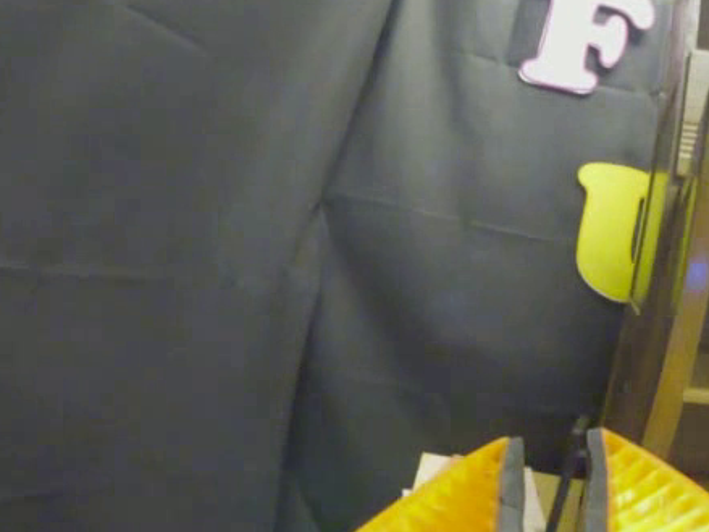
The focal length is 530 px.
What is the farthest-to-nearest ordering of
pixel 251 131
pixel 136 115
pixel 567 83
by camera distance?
pixel 567 83 > pixel 251 131 > pixel 136 115

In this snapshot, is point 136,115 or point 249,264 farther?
point 249,264

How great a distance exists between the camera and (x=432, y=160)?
1.071 m

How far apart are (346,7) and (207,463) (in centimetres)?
106.3

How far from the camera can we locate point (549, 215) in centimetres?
101.1

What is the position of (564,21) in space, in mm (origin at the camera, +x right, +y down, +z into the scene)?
(480, -678, 1046)

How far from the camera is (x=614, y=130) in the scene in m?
0.987

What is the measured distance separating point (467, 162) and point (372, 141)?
21.5 centimetres

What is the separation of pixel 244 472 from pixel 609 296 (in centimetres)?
83.8

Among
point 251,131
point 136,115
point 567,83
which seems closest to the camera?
point 136,115

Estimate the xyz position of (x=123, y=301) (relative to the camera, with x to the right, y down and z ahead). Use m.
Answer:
(-0.350, 0.072, 0.711)

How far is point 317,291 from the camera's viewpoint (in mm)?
1074

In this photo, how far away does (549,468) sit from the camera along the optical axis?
0.987 meters

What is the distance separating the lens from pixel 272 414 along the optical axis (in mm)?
976

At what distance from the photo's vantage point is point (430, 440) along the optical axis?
105.7 centimetres

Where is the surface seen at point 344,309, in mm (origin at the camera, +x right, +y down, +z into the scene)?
(-24, 103, 1085)

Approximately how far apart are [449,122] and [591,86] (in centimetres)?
35.2

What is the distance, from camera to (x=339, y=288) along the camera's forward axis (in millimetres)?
1088

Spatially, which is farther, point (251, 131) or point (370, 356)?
point (370, 356)

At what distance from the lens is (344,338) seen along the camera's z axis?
3.561ft

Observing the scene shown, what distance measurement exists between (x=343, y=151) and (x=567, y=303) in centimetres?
59.8

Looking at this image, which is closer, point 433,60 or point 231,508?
point 231,508

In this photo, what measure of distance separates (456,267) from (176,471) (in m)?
0.726
